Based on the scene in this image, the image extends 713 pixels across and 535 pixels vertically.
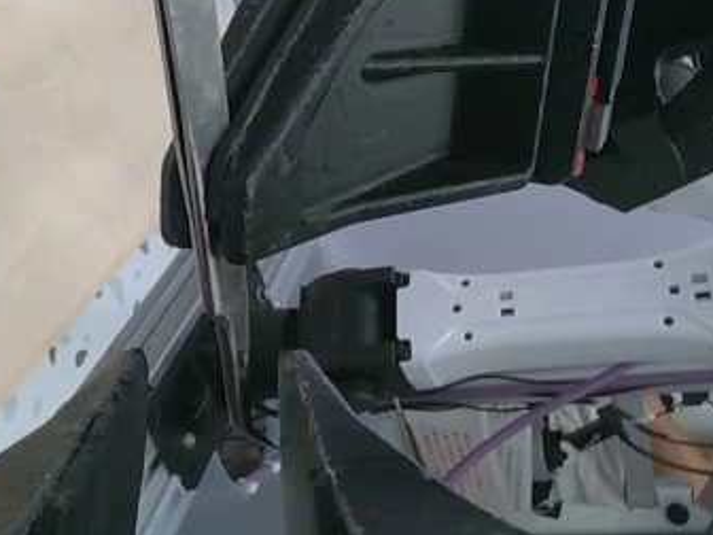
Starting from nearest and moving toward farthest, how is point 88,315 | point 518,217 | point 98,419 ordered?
point 98,419
point 88,315
point 518,217

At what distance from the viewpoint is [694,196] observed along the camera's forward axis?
1.111ft

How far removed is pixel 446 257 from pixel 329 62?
75.8 cm

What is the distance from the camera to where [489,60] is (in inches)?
5.82

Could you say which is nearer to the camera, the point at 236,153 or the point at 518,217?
the point at 236,153

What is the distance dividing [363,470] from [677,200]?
283mm

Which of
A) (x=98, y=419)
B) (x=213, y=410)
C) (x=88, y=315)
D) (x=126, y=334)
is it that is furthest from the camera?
(x=213, y=410)

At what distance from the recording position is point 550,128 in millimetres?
164

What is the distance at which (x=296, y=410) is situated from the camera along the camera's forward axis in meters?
0.113

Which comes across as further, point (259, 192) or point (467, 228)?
point (467, 228)

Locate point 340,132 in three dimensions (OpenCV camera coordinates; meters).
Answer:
(-0.003, -0.020, 0.123)

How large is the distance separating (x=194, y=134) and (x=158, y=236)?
0.457m

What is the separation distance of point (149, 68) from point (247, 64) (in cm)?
46.9

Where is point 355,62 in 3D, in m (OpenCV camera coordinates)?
(0.000, -0.030, 0.122)

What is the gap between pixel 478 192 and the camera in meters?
0.152

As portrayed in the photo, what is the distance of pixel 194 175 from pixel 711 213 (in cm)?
29.5

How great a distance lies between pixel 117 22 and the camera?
1.717 ft

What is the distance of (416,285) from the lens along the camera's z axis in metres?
0.529

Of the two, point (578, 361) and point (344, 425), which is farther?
point (578, 361)

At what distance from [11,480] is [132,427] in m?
0.036

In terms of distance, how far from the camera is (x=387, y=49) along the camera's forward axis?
0.130 m

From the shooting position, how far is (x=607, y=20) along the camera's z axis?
165 millimetres

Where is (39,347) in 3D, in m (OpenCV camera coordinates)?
(-0.163, 0.041, 0.412)
